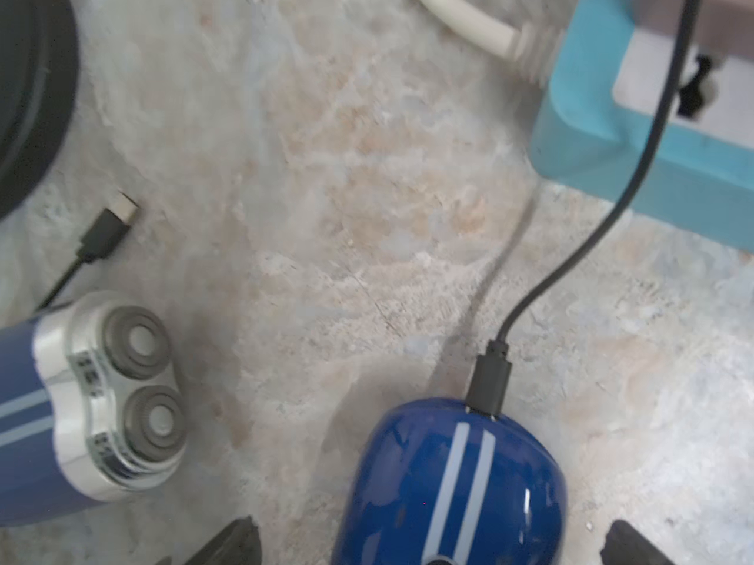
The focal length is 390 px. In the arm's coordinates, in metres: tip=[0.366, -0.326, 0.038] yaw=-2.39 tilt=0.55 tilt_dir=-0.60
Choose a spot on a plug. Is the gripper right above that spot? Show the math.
Plug: pixel (489, 380)
Spot straight below the gripper: (430, 534)
Offset right in the picture ≈ 0.015 m
Offset up in the picture ≈ 0.034 m
Picture right, in the arm's axes = (cos(yaw), sin(yaw)) = (cos(-2.39), sin(-2.39)) = (-0.731, -0.683)
Picture up, in the arm's axes = (-sin(yaw), cos(yaw)) = (0.683, -0.731)
Move = offset right * picture right + offset up * picture up = 0.015 * (-0.731, -0.683) + 0.034 * (0.683, -0.731) = (0.012, -0.035) m
Goal = tip + move = (0.366, -0.326) + (0.012, -0.035) = (0.378, -0.361) m
Distance to move = sqrt(0.012^2 + (-0.035)^2) = 0.037 m
Lined up (within 0.02 m)? 0.037 >= 0.02, so no
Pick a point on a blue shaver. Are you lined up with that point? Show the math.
Blue shaver: pixel (451, 490)
Spot straight below the gripper: (430, 534)
Offset right in the picture ≈ 0.006 m
Offset up in the picture ≈ 0.012 m
Picture right, in the arm's axes = (cos(yaw), sin(yaw)) = (cos(-2.39), sin(-2.39)) = (-0.731, -0.683)
Picture up, in the arm's axes = (-sin(yaw), cos(yaw)) = (0.683, -0.731)
Move = offset right * picture right + offset up * picture up = 0.006 * (-0.731, -0.683) + 0.012 * (0.683, -0.731) = (0.004, -0.013) m
Goal = tip + move = (0.366, -0.326) + (0.004, -0.013) = (0.370, -0.339) m
Distance to move = sqrt(0.004^2 + (-0.013)^2) = 0.014 m
Lined up (within 0.02 m)? 0.014 < 0.02, so yes
